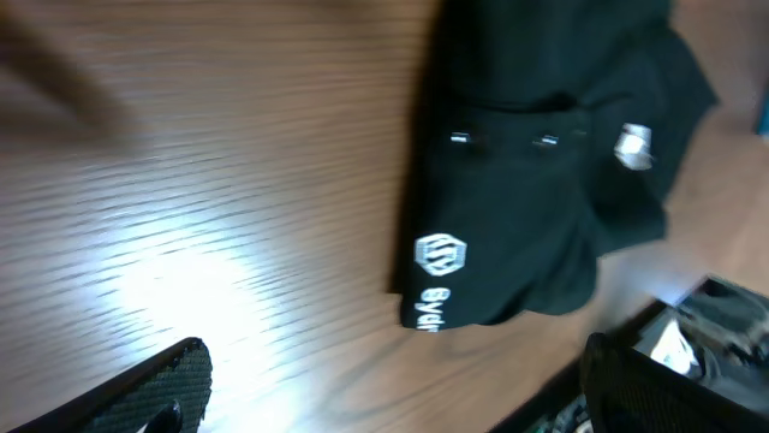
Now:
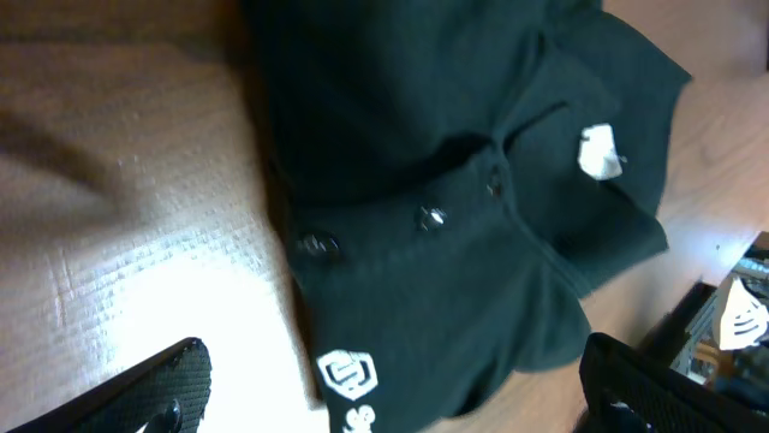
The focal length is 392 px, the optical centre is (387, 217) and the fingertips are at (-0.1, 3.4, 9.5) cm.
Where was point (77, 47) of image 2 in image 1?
out of view
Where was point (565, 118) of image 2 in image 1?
[626, 107]
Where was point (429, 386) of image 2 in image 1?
[490, 285]
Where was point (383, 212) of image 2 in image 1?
[520, 123]
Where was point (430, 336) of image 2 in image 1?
[506, 241]
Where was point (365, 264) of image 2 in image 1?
[495, 160]
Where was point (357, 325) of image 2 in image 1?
[469, 211]
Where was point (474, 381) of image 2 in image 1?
[513, 296]
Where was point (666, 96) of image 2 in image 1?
[695, 112]
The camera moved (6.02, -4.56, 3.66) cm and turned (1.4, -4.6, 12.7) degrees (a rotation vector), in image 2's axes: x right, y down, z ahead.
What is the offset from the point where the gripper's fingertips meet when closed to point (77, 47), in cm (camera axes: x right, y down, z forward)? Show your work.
In image 1: out of view, so can't triangulate
Depth ≈ 10.5 cm
Right of the camera = (x - centre x) × depth / focal length = (77 - 387) × 10.5 / 392 = -8.3 cm
Down from the camera = (y - centre y) × depth / focal length = (47 - 217) × 10.5 / 392 = -4.6 cm
Offset = (right, down, depth) - fingertips = (-8.3, -4.6, 10.5) - (-0.1, 3.4, 9.5) = (-8.2, -8.0, 1.0) cm
Between the fingers? no
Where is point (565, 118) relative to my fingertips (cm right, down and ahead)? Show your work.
In image 1: (626, 107)
Lens distortion: small
With the camera's turn undone = (626, 107) rotated by (-1.4, 4.6, -12.7) degrees = (638, 56)
Parallax in x = 638 - 565 = 73 px
Pixels from centre = 638 - 387 = 251 px
Depth = (focal length × move right - pixels from centre × move ahead) / parallax = (392 × 6.02 - 251 × 3.66) / 73 = (2359.84 - 918.66) / 73 = 1441.18 / 73 = 19.7 cm
Right of the camera = (x - centre x) × depth / focal length = (565 - 387) × 19.7 / 392 = 8.9 cm
Down from the camera = (y - centre y) × depth / focal length = (118 - 217) × 19.7 / 392 = -5.0 cm
Offset = (right, down, depth) - fingertips = (8.9, -5.0, 19.7) - (-0.1, 3.4, 9.5) = (9.0, -8.4, 10.2) cm
Between the fingers? no
